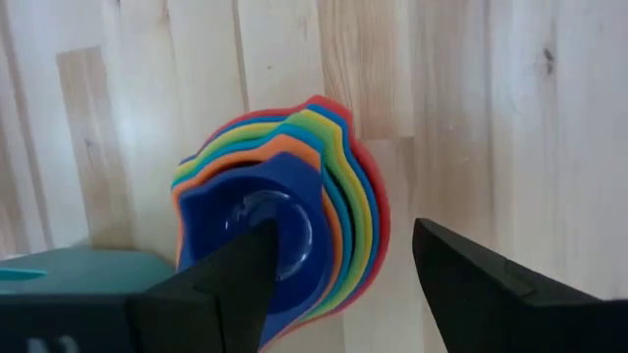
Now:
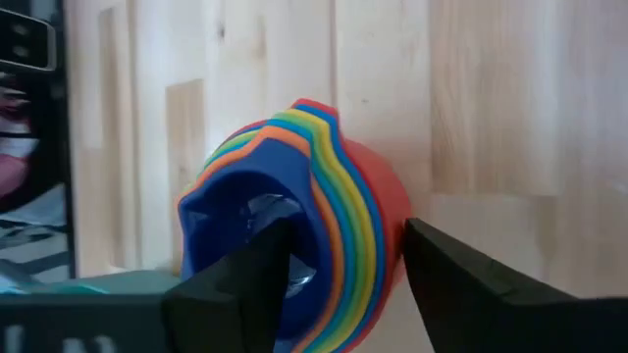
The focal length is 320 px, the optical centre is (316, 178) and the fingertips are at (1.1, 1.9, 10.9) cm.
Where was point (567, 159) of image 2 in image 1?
[420, 111]
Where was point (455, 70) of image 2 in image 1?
[340, 41]
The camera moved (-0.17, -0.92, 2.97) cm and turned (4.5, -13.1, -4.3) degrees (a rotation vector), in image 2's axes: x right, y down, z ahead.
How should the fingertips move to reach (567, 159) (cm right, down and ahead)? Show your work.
Same point in image 1: (420, 111)
Lens distortion: small
Corrected for the turn = (420, 111) rotated by (-4.5, 13.1, 4.3) degrees = (511, 143)
Shift in x = 511 - 567 = -56 px
Pixels from centre = 511 - 316 = 195 px
Depth = (focal length × move right - pixels from centre × move ahead) / shift = (320 × (-0.17) - 195 × 2.97) / (-56) = (-54.4 - 579.15) / (-56) = -633.55 / (-56) = 11.3 cm
Right of the camera = (x - centre x) × depth / focal length = (567 - 316) × 11.3 / 320 = 8.9 cm
Down from the camera = (y - centre y) × depth / focal length = (159 - 178) × 11.3 / 320 = -0.7 cm
From the fingertips = (right, down, depth) - fingertips = (8.9, -0.7, 11.3) - (1.1, 1.9, 10.9) = (7.8, -2.6, 0.4) cm
Between the fingers? no
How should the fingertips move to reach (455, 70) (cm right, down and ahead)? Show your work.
Same point in image 1: (340, 41)
Lens distortion: small
Corrected for the turn = (340, 41) rotated by (-4.5, 13.1, 4.3) degrees = (424, 69)
Shift in x = 424 - 455 = -31 px
Pixels from centre = 424 - 316 = 108 px
Depth = (focal length × move right - pixels from centre × move ahead) / shift = (320 × (-0.17) - 108 × 2.97) / (-31) = (-54.4 - 320.76) / (-31) = -375.16 / (-31) = 12.1 cm
Right of the camera = (x - centre x) × depth / focal length = (455 - 316) × 12.1 / 320 = 5.3 cm
Down from the camera = (y - centre y) × depth / focal length = (70 - 178) × 12.1 / 320 = -4.1 cm
From the fingertips = (right, down, depth) - fingertips = (5.3, -4.1, 12.1) - (1.1, 1.9, 10.9) = (4.2, -6.0, 1.2) cm
Between the fingers? no
